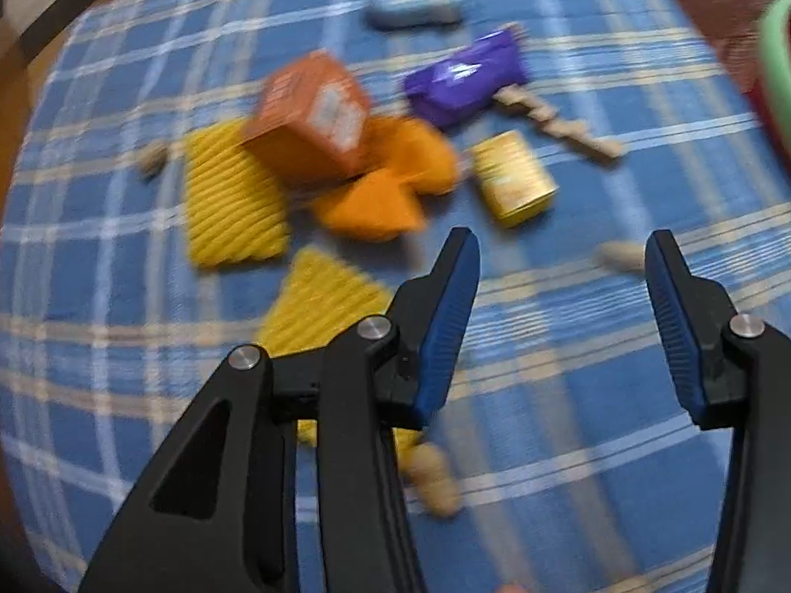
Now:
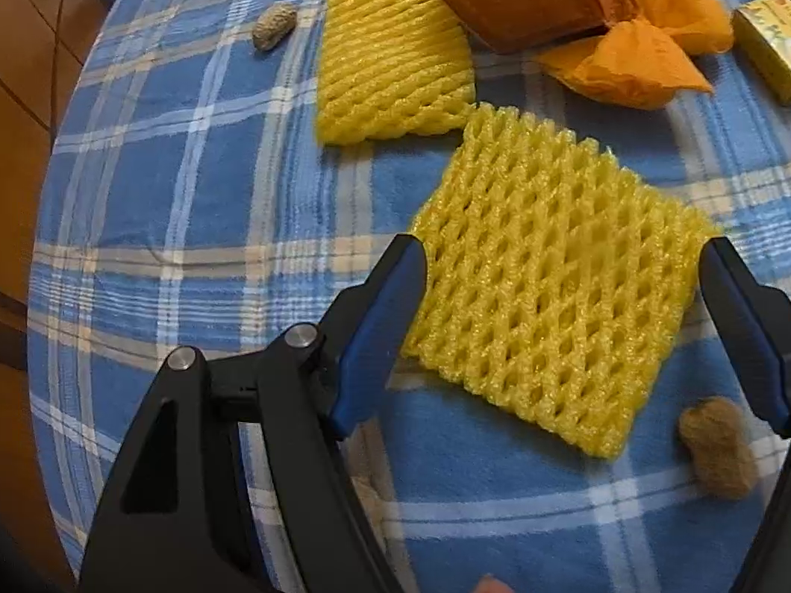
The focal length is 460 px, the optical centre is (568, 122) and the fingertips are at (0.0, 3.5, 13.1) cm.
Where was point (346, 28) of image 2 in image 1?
[197, 173]
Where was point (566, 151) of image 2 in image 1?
[337, 273]
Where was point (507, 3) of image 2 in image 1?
[289, 164]
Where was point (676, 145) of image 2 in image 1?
[407, 266]
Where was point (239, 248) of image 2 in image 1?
[142, 326]
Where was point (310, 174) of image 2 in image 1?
[184, 277]
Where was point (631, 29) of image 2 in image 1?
[373, 180]
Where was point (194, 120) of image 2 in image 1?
[104, 228]
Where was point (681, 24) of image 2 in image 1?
[414, 172]
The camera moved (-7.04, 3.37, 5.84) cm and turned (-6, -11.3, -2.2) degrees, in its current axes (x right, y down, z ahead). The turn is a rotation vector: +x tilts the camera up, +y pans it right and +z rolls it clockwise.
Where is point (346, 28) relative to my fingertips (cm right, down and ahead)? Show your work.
Same point in image 1: (197, 173)
Lens distortion: too large to triangulate
Estimated depth ≈ 15.9 cm
Right of the camera ≈ -8.5 cm
Down from the camera ≈ -3.6 cm
From the fingertips = (right, down, depth) - fingertips = (-8.5, -3.6, 15.9) - (0.0, 3.5, 13.1) = (-8.5, -7.1, 2.8) cm
Between the fingers? no
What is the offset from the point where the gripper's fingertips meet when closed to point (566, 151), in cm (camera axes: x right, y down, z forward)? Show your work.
Same point in image 1: (337, 273)
Lens distortion: too large to triangulate
Estimated depth ≈ 13.7 cm
Right of the camera = (x - centre x) * depth / focal length = (566 - 568) * 13.7 / 460 = -0.1 cm
Down from the camera = (y - centre y) * depth / focal length = (151 - 122) * 13.7 / 460 = 0.9 cm
From the fingertips = (right, down, depth) - fingertips = (-0.1, 0.9, 13.7) - (0.0, 3.5, 13.1) = (-0.1, -2.6, 0.6) cm
Between the fingers? no
